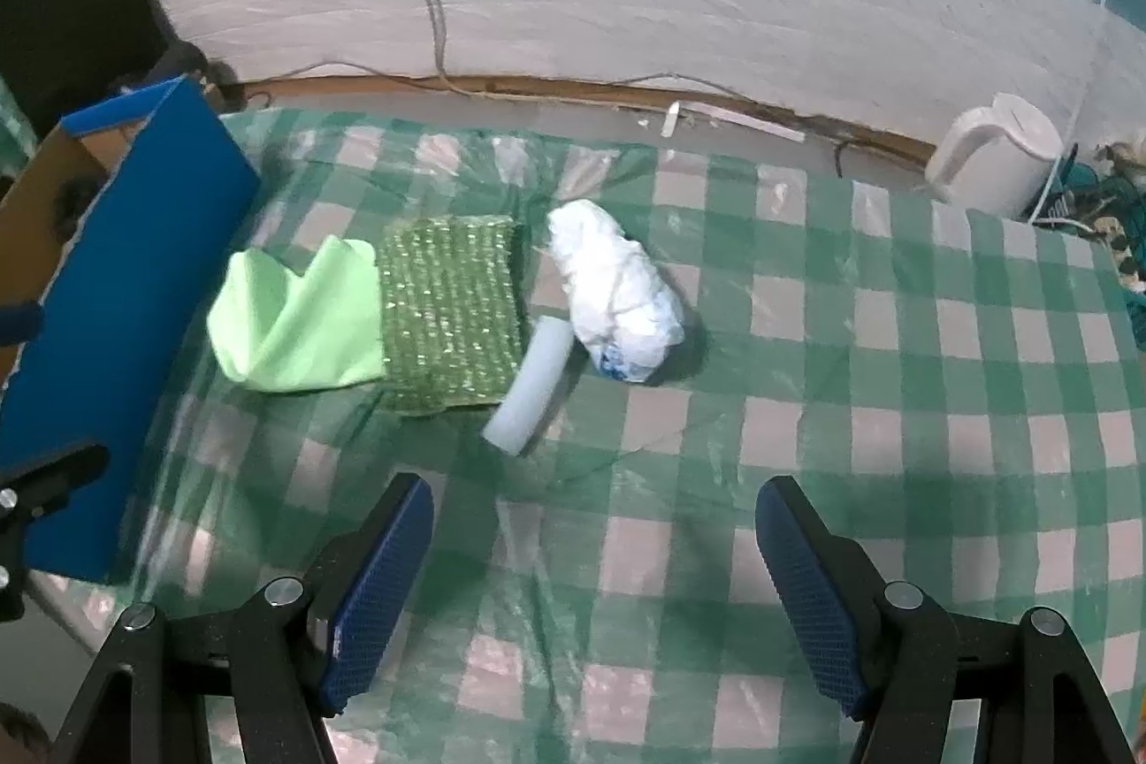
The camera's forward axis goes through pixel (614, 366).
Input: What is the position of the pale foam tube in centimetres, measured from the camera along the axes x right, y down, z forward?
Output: -2.9, 2.4, 25.1
